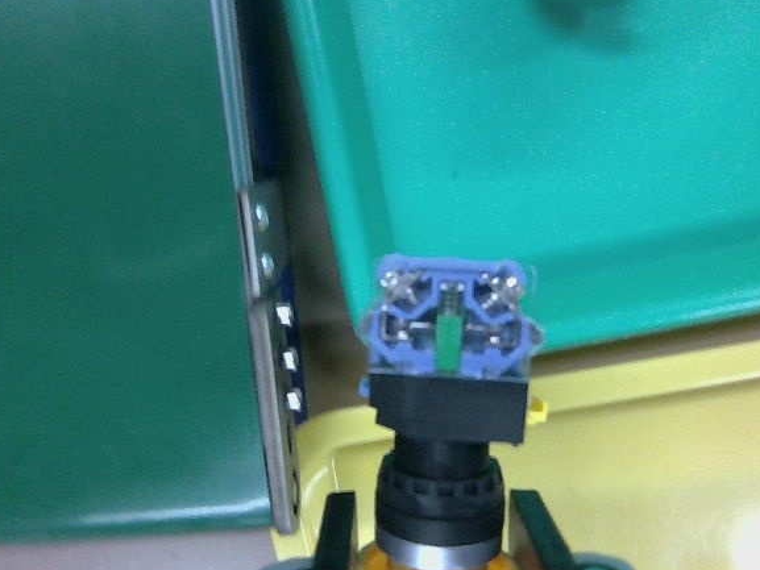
Operator: Along the gripper's pointing direction, how far is the fingertip plane from the green tray at pixel (x=609, y=140)? Answer in a sentence.
Robot: That'd be 8.6 cm.
Operator: how much do we shift the wrist sideways to center the fingers on the green tray at pixel (x=609, y=140)
Tell me briefly.
Robot: Something like 7.2 cm to the right.
